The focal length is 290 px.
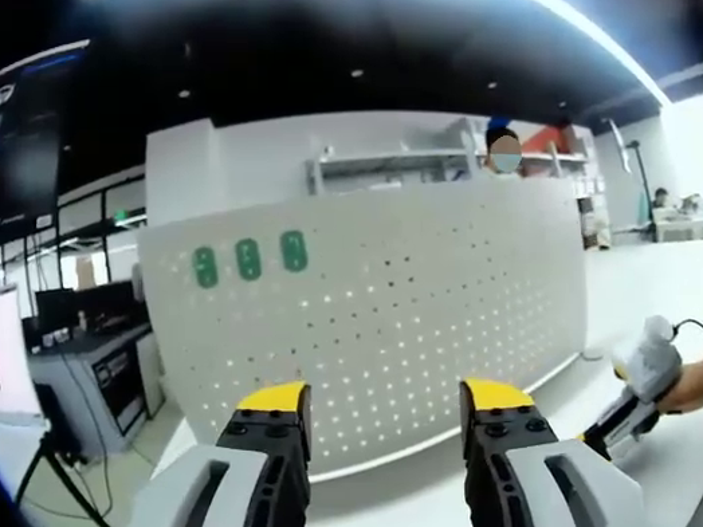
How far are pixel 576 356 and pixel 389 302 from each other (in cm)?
44.9

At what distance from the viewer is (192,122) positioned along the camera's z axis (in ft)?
7.535

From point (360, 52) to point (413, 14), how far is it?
582mm

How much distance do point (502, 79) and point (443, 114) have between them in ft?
2.920

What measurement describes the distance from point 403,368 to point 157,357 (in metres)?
2.562

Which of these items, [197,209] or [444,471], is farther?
[197,209]

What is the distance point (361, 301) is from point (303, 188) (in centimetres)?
256.4

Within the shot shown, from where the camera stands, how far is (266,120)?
2612mm

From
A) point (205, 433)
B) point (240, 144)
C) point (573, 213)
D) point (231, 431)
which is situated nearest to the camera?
point (231, 431)

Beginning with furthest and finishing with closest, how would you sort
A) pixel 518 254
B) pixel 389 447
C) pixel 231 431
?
1. pixel 518 254
2. pixel 389 447
3. pixel 231 431

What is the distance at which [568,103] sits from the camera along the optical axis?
2.729m

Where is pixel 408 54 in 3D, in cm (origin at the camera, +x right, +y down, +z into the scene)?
(45.6, -184.6, 198.4)

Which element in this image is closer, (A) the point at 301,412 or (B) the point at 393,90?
(A) the point at 301,412

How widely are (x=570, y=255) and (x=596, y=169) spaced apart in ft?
16.187

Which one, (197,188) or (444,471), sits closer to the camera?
(444,471)

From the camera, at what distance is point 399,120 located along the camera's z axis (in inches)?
114.49

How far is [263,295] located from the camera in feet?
0.991

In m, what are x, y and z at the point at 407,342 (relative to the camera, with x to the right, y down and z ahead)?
(0.068, 0.099, 0.341)

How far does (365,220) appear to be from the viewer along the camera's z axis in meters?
0.327

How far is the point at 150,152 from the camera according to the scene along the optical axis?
87.15 inches

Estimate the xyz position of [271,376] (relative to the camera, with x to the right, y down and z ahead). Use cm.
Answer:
(-9.5, 13.0, 30.4)

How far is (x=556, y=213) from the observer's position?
406mm

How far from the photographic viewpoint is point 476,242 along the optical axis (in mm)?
362
